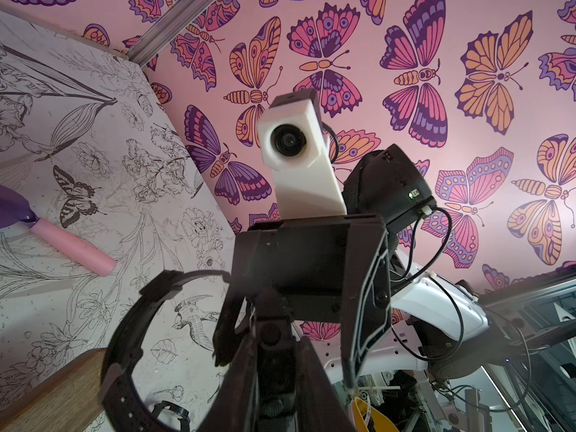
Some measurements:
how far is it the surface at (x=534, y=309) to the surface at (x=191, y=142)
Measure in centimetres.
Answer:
Roughly 102.9 centimetres
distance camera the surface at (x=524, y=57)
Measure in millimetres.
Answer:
Roughly 540 millimetres
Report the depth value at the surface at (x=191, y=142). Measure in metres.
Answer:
Roughly 0.711 metres
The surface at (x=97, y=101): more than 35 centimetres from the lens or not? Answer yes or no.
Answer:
Yes
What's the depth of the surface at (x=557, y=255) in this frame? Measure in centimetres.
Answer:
Roughly 64.7 centimetres
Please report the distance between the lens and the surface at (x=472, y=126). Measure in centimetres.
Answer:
Roughly 59.3 centimetres
